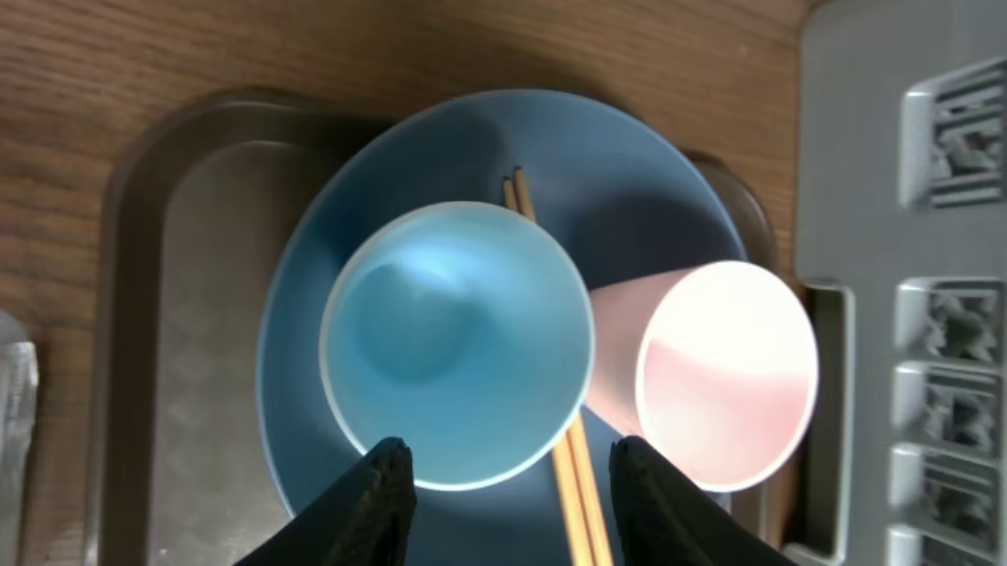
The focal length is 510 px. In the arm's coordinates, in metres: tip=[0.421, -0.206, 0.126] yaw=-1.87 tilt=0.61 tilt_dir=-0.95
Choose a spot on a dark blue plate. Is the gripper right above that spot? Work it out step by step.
Dark blue plate: at (627, 205)
Where the gripper would land: (387, 370)
Offset right in the picture ≈ 0.103 m
Offset up in the picture ≈ 0.073 m
Picture right, in the arm's axes = (cos(yaw), sin(yaw)) = (cos(-1.87), sin(-1.87)) = (-0.295, -0.956)
Picture up, in the arm's axes = (-sin(yaw), cos(yaw)) = (0.956, -0.295)
Move = offset right · picture right + offset up · picture up = 0.103 · (-0.295, -0.956) + 0.073 · (0.956, -0.295) = (0.039, -0.120) m
New position = tip + move = (0.421, -0.206) + (0.039, -0.120) = (0.460, -0.326) m
Length of the move = √(0.039² + (-0.120)²) = 0.126 m
Lined up (within 0.02 m)? 0.126 ≥ 0.02, so no
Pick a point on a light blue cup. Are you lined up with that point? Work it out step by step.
Light blue cup: at (457, 346)
Where the gripper would land: (387, 370)
Offset right in the picture ≈ 0.028 m
Offset up in the picture ≈ 0.010 m
Picture right, in the arm's axes = (cos(yaw), sin(yaw)) = (cos(-1.87), sin(-1.87)) = (-0.295, -0.956)
Picture up, in the arm's axes = (-sin(yaw), cos(yaw)) = (0.956, -0.295)
Move = offset right · picture right + offset up · picture up = 0.028 · (-0.295, -0.956) + 0.010 · (0.956, -0.295) = (0.001, -0.030) m
New position = tip + move = (0.421, -0.206) + (0.001, -0.030) = (0.422, -0.236) m
Length of the move = √(0.001² + (-0.030)²) = 0.030 m
Lined up (within 0.02 m)? 0.030 ≥ 0.02, so no
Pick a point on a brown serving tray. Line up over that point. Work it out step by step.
Brown serving tray: at (217, 180)
Where the gripper would land: (387, 370)
Offset right in the picture ≈ -0.064 m
Offset up in the picture ≈ 0.075 m
Picture right, in the arm's axes = (cos(yaw), sin(yaw)) = (cos(-1.87), sin(-1.87)) = (-0.295, -0.956)
Picture up, in the arm's axes = (-sin(yaw), cos(yaw)) = (0.956, -0.295)
Move = offset right · picture right + offset up · picture up = -0.064 · (-0.295, -0.956) + 0.075 · (0.956, -0.295) = (0.091, 0.039) m
New position = tip + move = (0.421, -0.206) + (0.091, 0.039) = (0.512, -0.167) m
Length of the move = √(0.091² + 0.039²) = 0.099 m
Already lined up (within 0.02 m)? 0.099 ≥ 0.02, so no
